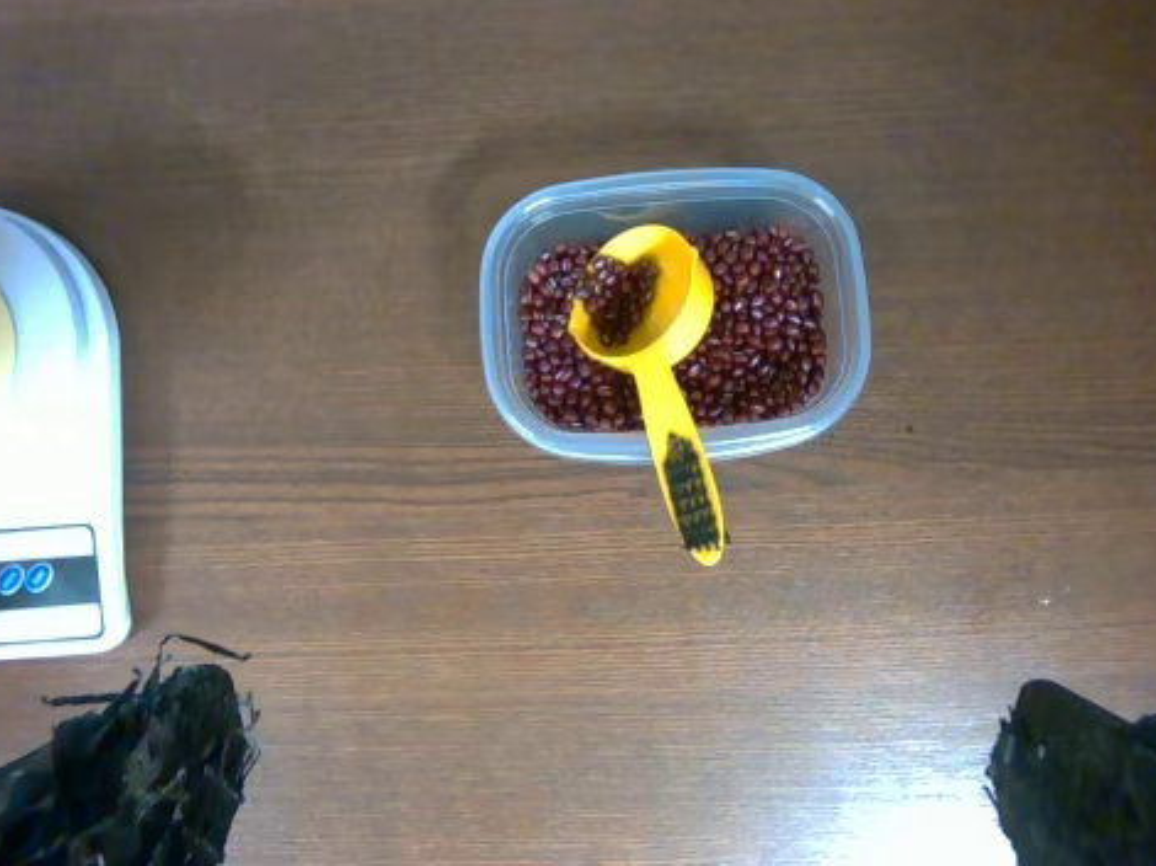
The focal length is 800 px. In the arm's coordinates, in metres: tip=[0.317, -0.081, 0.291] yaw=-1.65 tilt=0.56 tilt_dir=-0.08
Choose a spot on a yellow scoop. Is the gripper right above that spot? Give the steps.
Yellow scoop: pixel (672, 325)
Going straight down, the gripper lands at: (634, 573)
Error right in the image: about 0.016 m
Error up in the image: about 0.106 m
Image right, in the arm's axes = (cos(yaw), sin(yaw)) = (cos(-1.65), sin(-1.65)) = (-0.079, -0.997)
Image up, in the arm's axes = (-sin(yaw), cos(yaw)) = (0.997, -0.079)
Move = error right * image right + error up * image up = 0.016 * (-0.079, -0.997) + 0.106 * (0.997, -0.079) = (0.104, -0.024) m
Goal = tip + move = (0.317, -0.081) + (0.104, -0.024) = (0.421, -0.105) m
Length of the move = sqrt(0.104^2 + (-0.024)^2) = 0.107 m
Lined up (within 0.02 m)? 0.107 >= 0.02, so no
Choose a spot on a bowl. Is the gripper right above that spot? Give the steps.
Bowl: pixel (699, 200)
Going straight down, the gripper lands at: (634, 573)
Error right in the image: about 0.027 m
Error up in the image: about 0.163 m
Image right, in the arm's axes = (cos(yaw), sin(yaw)) = (cos(-1.65), sin(-1.65)) = (-0.079, -0.997)
Image up, in the arm's axes = (-sin(yaw), cos(yaw)) = (0.997, -0.079)
Move = error right * image right + error up * image up = 0.027 * (-0.079, -0.997) + 0.163 * (0.997, -0.079) = (0.160, -0.040) m
Goal = tip + move = (0.317, -0.081) + (0.160, -0.040) = (0.477, -0.121) m
Length of the move = sqrt(0.160^2 + (-0.040)^2) = 0.165 m
Lined up (within 0.02 m)? 0.165 >= 0.02, so no
